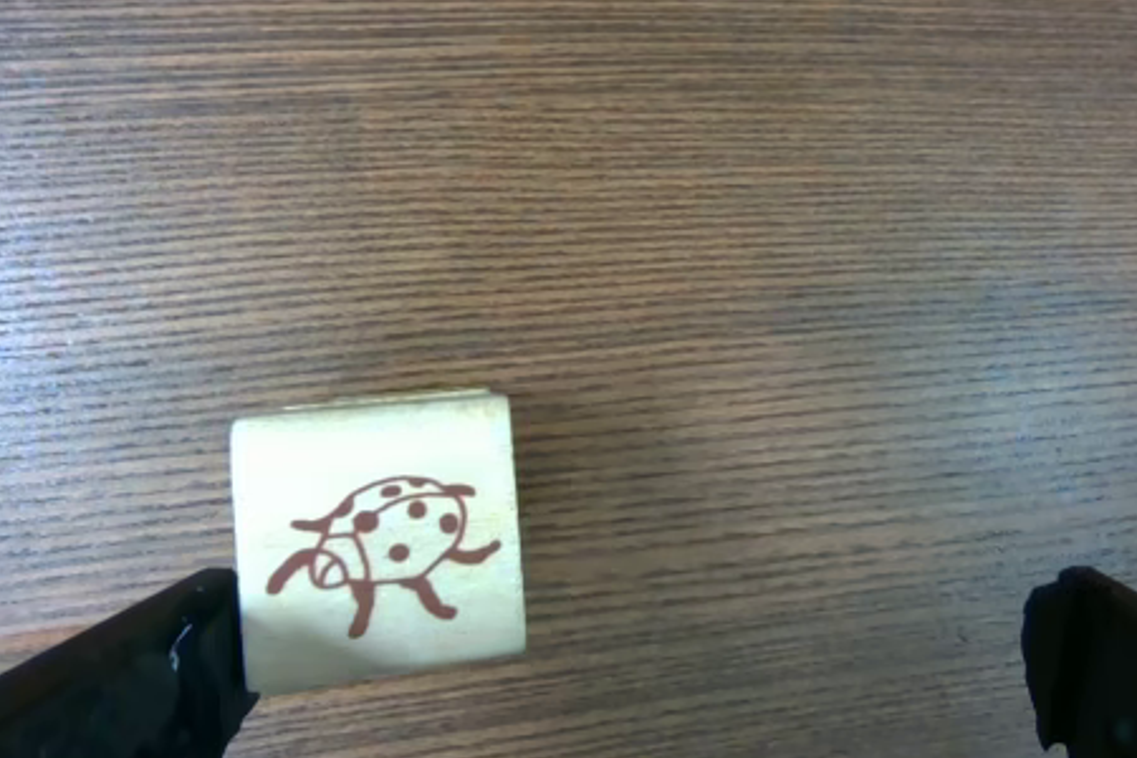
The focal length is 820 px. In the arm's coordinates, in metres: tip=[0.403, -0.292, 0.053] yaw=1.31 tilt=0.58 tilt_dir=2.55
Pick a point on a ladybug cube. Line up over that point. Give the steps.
Ladybug cube: at (377, 547)
Where the gripper would land: (579, 527)
Gap right in the picture ≈ -0.030 m
Gap up in the picture ≈ 0.008 m, ignoring height (the point only appears below the landing spot because of the viewpoint)
Picture right, in the arm's axes = (cos(yaw), sin(yaw)) = (cos(1.31), sin(1.31)) = (0.258, 0.966)
Picture up, in the arm's axes = (-sin(yaw), cos(yaw)) = (-0.966, 0.258)
Move = gap right × picture right + gap up × picture up = -0.030 × (0.258, 0.966) + 0.008 × (-0.966, 0.258) = (-0.015, -0.027) m
New position = tip + move = (0.403, -0.292) + (-0.015, -0.027) = (0.388, -0.319) m
Length of the move = √((-0.015)² + (-0.027)²) = 0.031 m
Already lined up (within 0.02 m)? 0.031 ≥ 0.02, so no
